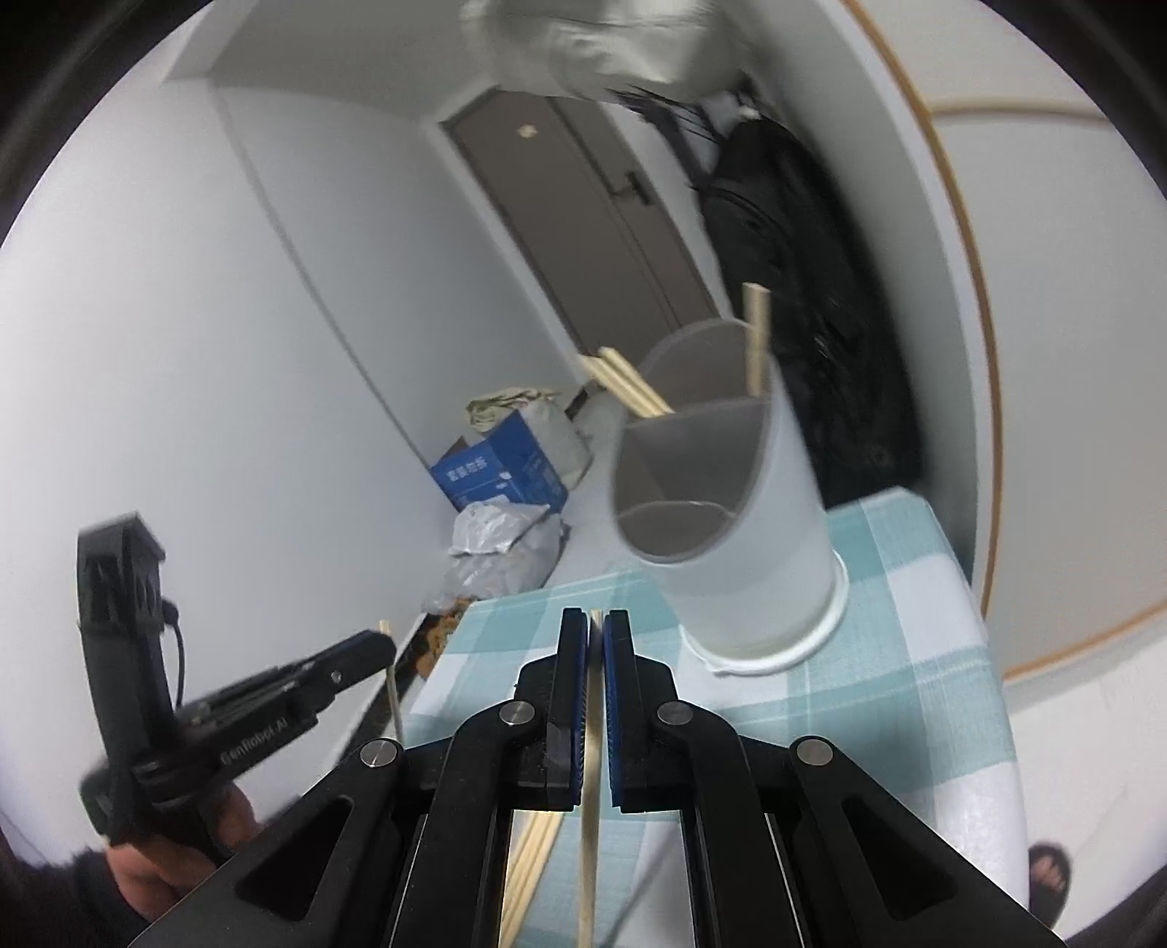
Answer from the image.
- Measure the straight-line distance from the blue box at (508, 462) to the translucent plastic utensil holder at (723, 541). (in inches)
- 49 inches
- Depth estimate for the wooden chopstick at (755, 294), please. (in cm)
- 18 centimeters
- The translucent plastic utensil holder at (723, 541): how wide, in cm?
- 11 centimeters
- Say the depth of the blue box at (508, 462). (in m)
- 1.40 meters
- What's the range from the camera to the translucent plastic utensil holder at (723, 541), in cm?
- 19 centimeters
